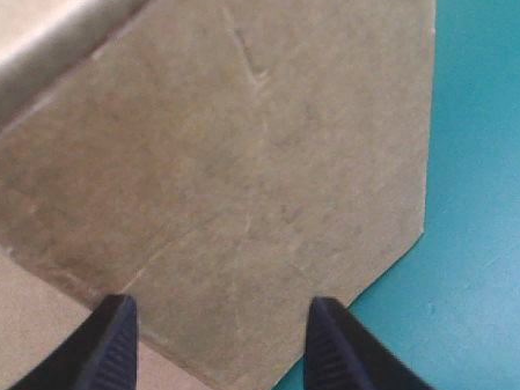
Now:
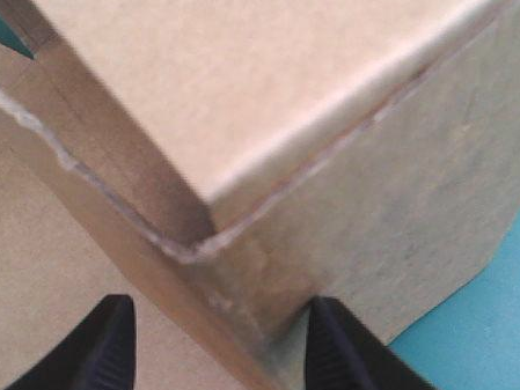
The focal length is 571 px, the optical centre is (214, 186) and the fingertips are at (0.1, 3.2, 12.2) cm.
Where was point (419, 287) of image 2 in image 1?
[334, 258]
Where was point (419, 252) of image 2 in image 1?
[303, 216]
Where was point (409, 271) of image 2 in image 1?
[303, 238]
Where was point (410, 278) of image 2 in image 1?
[311, 246]
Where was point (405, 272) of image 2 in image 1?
[298, 239]
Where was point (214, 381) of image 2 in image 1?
[169, 381]
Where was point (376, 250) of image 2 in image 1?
[226, 209]
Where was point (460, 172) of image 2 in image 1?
[292, 125]
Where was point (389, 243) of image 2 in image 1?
[241, 202]
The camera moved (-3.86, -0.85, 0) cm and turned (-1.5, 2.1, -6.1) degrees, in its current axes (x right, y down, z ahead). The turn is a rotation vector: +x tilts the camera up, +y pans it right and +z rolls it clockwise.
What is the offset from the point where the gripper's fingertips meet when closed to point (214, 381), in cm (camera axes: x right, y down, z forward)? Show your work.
In image 1: (169, 381)
Lens distortion: small
Corrected for the turn = (169, 381) rotated by (1.5, -2.1, 6.1) degrees = (129, 358)
Parallax in x = 129 − 214 = -85 px
Pixels from centre = 129 − 214 = -85 px
Depth = (focal length × move right − pixels from centre × move ahead) / parallax = (571 × (-3.86) − (-85) × 0) / (-85) = (-2204.06 − 0) / (-85) = -2204.06 / (-85) = 25.9 cm
Right of the camera = (x − centre x) × depth / focal length = (214 − 214) × 25.9 / 571 = 0.0 cm
Down from the camera = (y − centre y) × depth / focal length = (381 − 186) × 25.9 / 571 = 8.8 cm
From the fingertips = (right, down, depth) − fingertips = (0.0, 8.8, 25.9) − (0.1, 3.2, 12.2) = (-0.1, 5.6, 13.7) cm
Is that point where the fingertips would close? no
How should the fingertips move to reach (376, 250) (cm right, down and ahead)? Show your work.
In image 1: (226, 209)
Lens distortion: small
Corrected for the turn = (226, 209) rotated by (1.5, -2.1, 6.1) degrees = (203, 194)
Parallax in x = 203 − 376 = -173 px
Pixels from centre = 203 − 214 = -11 px
Depth = (focal length × move right − pixels from centre × move ahead) / parallax = (571 × (-3.86) − (-11) × 0) / (-173) = (-2204.06 − 0) / (-173) = -2204.06 / (-173) = 12.7 cm
Right of the camera = (x − centre x) × depth / focal length = (376 − 214) × 12.7 / 571 = 3.6 cm
Down from the camera = (y − centre y) × depth / focal length = (250 − 186) × 12.7 / 571 = 1.4 cm
From the fingertips = (right, down, depth) − fingertips = (3.6, 1.4, 12.7) − (0.1, 3.2, 12.2) = (3.5, -1.8, 0.5) cm
Is that point where the fingertips would close? maybe
